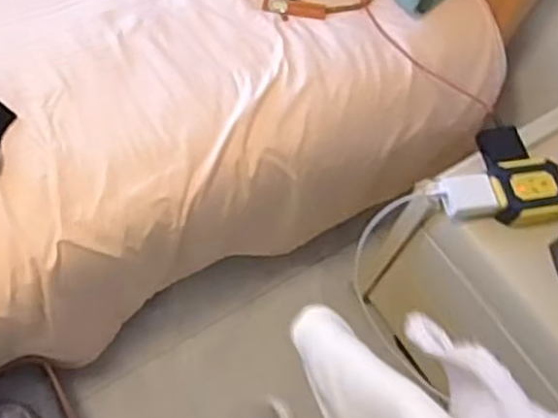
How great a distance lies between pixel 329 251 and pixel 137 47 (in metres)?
0.613

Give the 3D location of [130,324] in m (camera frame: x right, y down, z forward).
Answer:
(-0.301, 0.229, 1.407)

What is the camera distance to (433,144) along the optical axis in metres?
1.298

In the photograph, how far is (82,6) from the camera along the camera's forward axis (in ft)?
3.770

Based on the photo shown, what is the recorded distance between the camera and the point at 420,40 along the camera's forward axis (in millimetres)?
1178

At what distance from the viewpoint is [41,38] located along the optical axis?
3.640 feet

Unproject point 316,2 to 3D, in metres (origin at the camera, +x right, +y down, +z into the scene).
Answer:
(0.067, -0.367, 1.215)

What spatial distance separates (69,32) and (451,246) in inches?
27.71

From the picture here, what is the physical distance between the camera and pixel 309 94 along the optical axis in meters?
1.128

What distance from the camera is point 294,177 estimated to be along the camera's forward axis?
116.5 cm

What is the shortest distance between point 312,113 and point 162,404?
662 mm

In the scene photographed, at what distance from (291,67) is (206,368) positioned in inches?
25.27

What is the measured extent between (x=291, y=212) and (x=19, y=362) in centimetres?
55.6

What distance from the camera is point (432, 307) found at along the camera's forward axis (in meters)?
1.329

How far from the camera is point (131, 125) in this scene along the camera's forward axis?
106.4 centimetres

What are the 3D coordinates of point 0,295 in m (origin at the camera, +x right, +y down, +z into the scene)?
(-0.401, 0.126, 0.974)

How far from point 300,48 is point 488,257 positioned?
0.429 m

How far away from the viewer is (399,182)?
4.424ft
